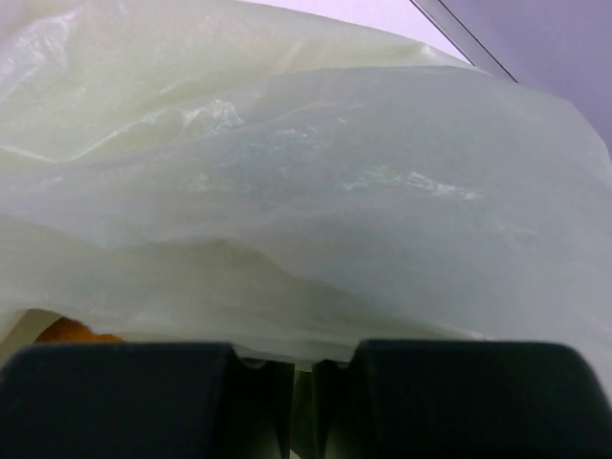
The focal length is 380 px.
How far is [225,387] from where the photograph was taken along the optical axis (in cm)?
4.4

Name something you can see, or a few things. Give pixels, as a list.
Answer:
- bag film (316, 210)

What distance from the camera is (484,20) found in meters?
0.30

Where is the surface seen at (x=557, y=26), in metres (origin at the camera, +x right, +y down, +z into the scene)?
(0.189, -0.150, 0.277)

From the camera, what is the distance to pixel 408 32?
270mm

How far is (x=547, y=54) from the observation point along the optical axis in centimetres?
29.6

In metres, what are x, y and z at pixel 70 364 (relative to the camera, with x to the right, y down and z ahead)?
(-0.020, 0.012, 0.032)

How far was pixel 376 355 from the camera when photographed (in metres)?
0.04

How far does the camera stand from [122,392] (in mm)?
31

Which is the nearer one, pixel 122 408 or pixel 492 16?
pixel 122 408

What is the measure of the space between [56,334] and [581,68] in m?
0.39

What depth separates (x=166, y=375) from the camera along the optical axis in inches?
1.33

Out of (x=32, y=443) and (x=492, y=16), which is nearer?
(x=32, y=443)

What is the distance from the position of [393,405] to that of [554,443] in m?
0.01

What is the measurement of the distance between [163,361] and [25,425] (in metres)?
0.01

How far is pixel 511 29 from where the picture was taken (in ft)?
0.97
